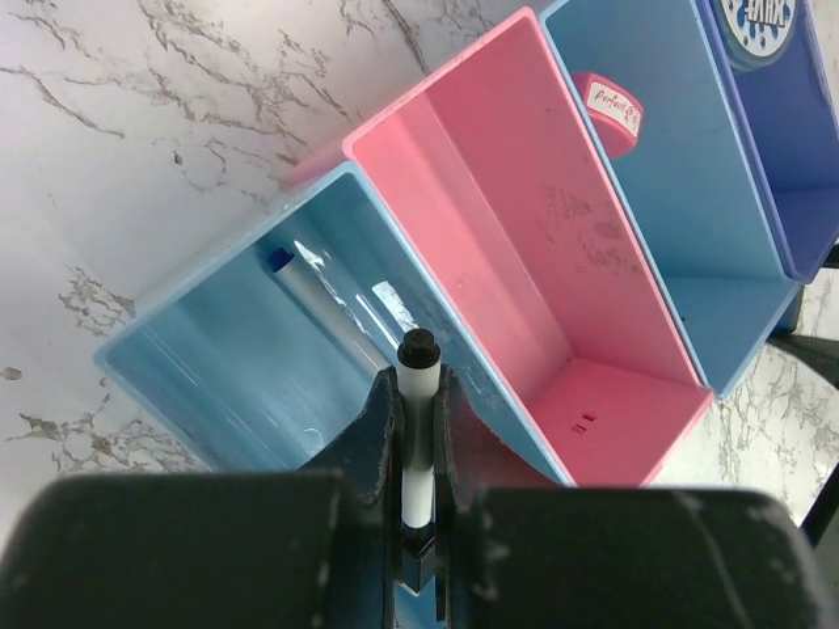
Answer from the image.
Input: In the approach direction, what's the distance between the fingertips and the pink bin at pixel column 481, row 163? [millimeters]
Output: ~104 millimeters
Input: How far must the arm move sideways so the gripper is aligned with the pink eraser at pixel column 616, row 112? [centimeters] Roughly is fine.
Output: Right: 7 centimeters
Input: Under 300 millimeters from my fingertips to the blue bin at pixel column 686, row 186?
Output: Yes
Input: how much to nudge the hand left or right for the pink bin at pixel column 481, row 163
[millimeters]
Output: Right: 25 millimeters
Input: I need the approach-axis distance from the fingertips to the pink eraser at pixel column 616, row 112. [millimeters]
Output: ~101 millimeters
